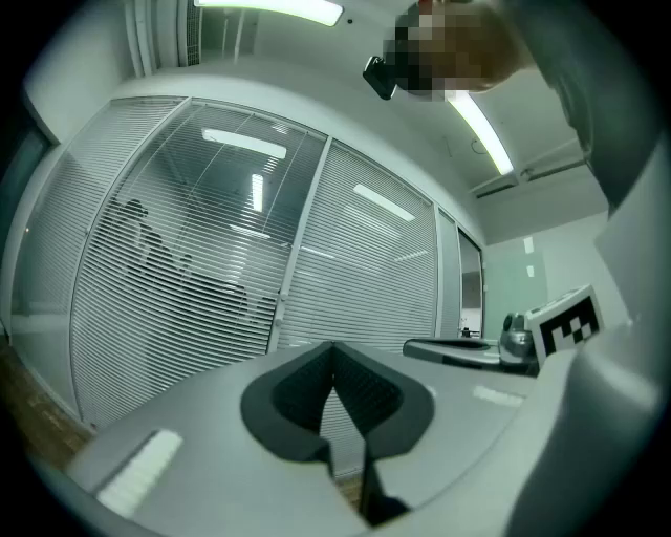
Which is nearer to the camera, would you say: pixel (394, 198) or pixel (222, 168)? Going with pixel (222, 168).
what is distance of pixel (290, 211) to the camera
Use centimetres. Roughly 78.8 centimetres from the viewpoint.
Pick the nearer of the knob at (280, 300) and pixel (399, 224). Closer: the knob at (280, 300)
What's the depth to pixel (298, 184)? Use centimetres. Maybe 83.5 centimetres.
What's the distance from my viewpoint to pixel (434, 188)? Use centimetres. Its depth is about 169.6 centimetres.
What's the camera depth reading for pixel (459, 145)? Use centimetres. Pixel (459, 145) sits about 193.4 centimetres away.
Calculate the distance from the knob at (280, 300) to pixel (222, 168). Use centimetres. ~75.9 centimetres
